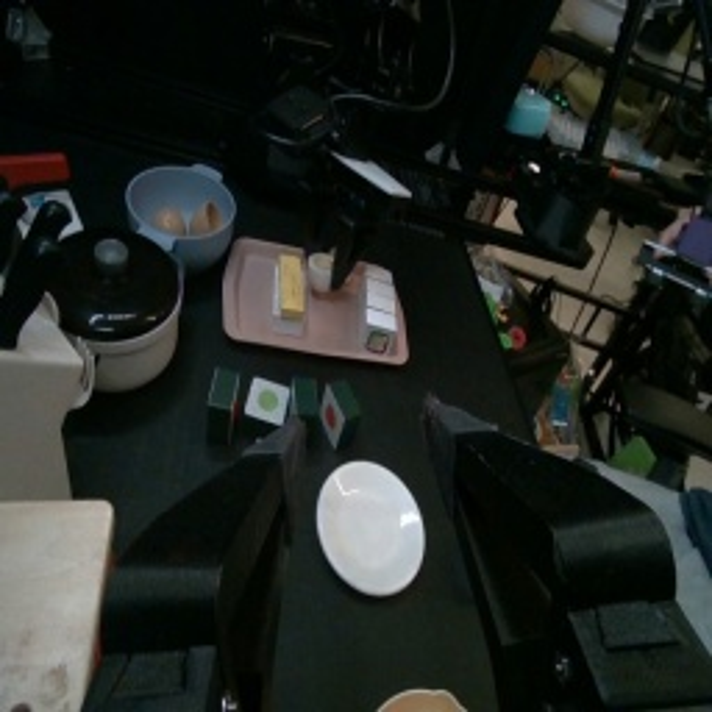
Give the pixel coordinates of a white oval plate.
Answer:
(371,527)

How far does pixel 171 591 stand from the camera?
0.228 ft

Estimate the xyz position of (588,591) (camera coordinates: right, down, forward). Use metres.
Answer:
(0.038, 0.029, 0.071)

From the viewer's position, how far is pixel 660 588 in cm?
7.2

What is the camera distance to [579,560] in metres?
0.071

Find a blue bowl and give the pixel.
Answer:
(182, 204)

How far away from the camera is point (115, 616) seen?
68 millimetres

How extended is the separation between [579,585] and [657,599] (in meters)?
0.014

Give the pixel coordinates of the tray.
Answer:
(251, 298)

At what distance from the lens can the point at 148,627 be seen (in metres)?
0.068

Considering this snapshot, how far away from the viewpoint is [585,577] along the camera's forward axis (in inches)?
2.79

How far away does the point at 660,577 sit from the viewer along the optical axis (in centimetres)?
7.2

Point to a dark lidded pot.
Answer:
[112,293]

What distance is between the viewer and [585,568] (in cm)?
7.1

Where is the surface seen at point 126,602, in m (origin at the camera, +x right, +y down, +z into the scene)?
(-0.037, 0.029, 0.069)
